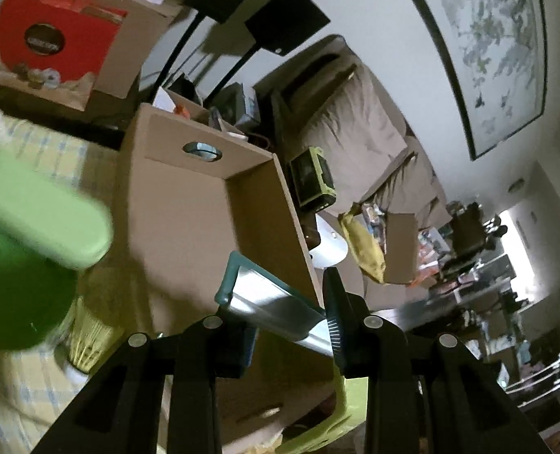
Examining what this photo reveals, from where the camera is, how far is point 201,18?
50.4 centimetres

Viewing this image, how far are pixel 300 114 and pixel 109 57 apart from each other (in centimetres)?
69.1

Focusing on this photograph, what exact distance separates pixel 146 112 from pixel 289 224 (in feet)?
0.798

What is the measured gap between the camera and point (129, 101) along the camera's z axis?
52.8 centimetres

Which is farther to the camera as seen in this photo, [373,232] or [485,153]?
[485,153]

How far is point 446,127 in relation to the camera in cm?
129.7

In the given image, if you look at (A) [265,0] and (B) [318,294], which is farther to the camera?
(A) [265,0]

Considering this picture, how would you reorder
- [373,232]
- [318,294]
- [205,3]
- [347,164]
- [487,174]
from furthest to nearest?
[487,174], [373,232], [347,164], [205,3], [318,294]

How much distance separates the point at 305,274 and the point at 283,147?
1.564 feet

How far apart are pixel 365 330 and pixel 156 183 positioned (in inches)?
12.90

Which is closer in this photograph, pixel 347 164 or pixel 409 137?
pixel 347 164

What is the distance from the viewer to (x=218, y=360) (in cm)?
7.0

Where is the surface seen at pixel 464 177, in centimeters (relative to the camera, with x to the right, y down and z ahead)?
(173.6, -44.0, 189.4)

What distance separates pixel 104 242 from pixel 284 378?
32.7 cm

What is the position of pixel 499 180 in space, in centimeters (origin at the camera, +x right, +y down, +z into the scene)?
(252.9, -49.4, 206.5)

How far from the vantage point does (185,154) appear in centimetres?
33.8

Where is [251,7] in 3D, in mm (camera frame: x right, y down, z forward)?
(-114, -777, 645)

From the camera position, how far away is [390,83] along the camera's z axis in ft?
3.300

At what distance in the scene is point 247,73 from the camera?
90.9 centimetres

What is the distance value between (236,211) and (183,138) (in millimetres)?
153

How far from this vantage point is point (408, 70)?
93.5 cm

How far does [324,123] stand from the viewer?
81.8 centimetres

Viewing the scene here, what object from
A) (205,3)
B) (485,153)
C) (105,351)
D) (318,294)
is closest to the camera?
(105,351)
